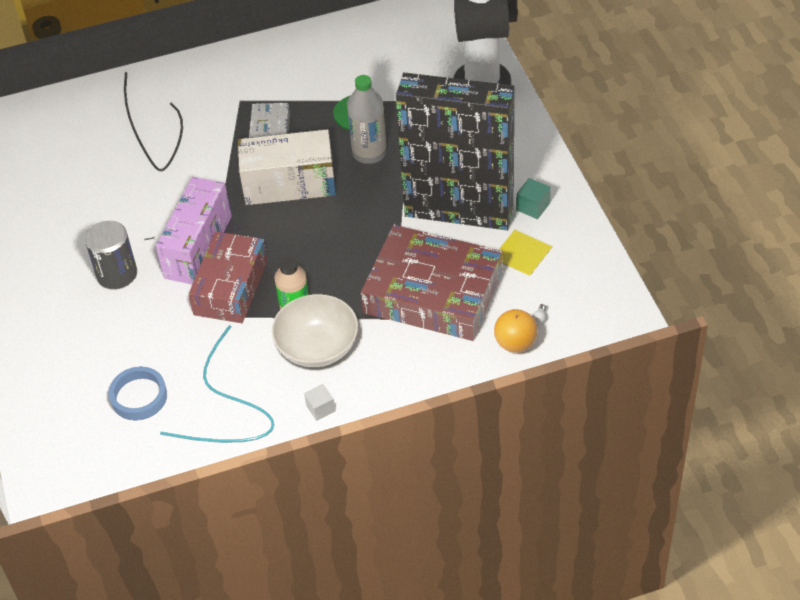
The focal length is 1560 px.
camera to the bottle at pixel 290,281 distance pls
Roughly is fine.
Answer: It's about 2.7 m away.
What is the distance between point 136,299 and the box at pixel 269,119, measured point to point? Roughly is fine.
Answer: Just about 0.5 m.
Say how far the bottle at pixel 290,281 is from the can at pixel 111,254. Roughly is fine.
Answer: My estimate is 0.3 m.
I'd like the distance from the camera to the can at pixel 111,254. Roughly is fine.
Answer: Depth: 2.7 m.
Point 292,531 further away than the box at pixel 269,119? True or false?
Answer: False
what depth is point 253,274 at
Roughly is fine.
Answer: I'd say 2.7 m.
